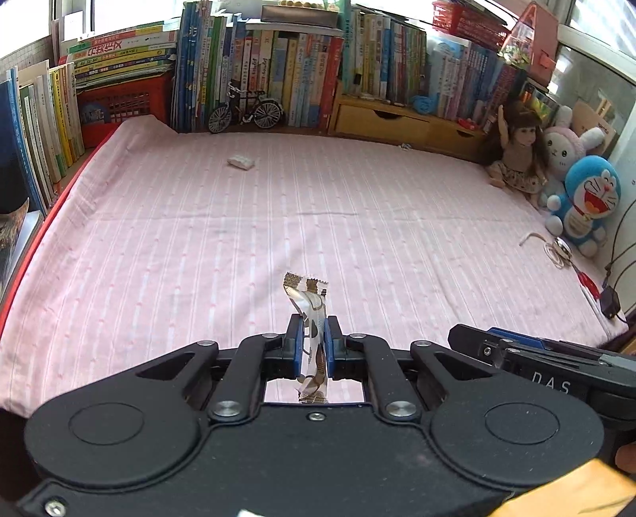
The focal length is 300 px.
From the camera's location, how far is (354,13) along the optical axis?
0.50 m

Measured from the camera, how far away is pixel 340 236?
42.1 cm

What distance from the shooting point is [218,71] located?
1.714 ft

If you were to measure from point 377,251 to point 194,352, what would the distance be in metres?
0.35

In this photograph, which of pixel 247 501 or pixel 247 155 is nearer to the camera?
pixel 247 501

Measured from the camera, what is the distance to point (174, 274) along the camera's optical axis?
0.33 metres

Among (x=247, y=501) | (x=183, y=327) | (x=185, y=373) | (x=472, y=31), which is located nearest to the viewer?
(x=247, y=501)

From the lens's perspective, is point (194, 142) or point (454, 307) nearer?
point (454, 307)

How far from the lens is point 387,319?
0.34m

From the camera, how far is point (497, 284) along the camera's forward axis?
419 millimetres

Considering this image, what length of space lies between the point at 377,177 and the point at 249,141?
267 millimetres

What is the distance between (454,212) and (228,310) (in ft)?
1.45

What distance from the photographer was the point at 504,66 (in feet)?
1.88

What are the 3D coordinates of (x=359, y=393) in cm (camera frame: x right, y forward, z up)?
(4.2, 27.1, -14.2)

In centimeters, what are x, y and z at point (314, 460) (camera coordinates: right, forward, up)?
(0.0, 4.5, -3.9)

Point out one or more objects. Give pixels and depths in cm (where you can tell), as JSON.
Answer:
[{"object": "bed", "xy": [198, 245], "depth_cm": 36.4}, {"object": "toy bicycle", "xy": [245, 111], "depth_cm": 59.9}, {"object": "white packet", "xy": [241, 162], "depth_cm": 49.3}, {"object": "crumpled wrapper", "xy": [308, 314]}]

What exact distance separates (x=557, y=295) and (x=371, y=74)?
642mm

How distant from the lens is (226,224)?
1.303ft
